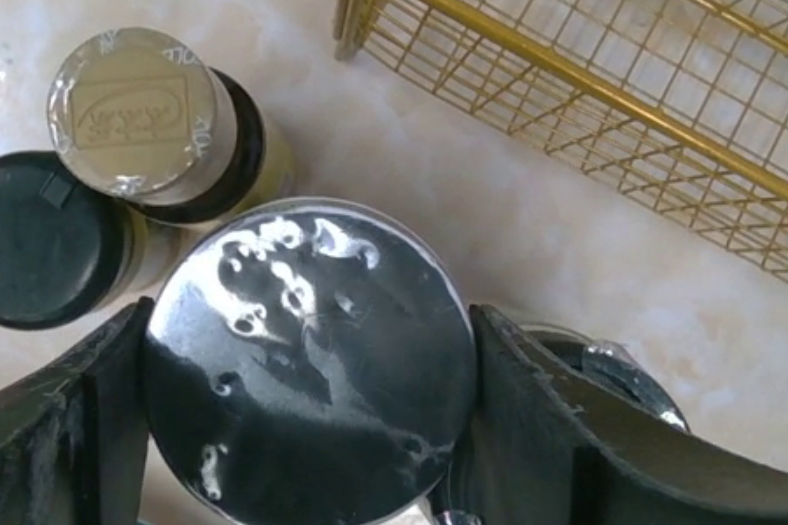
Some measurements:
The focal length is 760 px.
Operator: One person says the black-lidded jar @ (48, 247) is left of the silver-lidded jar @ (310, 361) in the camera view; another says right. Which word did the mistaken person use: left or right?
Robot: right
Operator: If the picture were reflected across its vertical centre line, is the silver-lidded jar @ (310, 361) then to the left or right of the black-lidded jar @ (48, 247)?
Robot: left
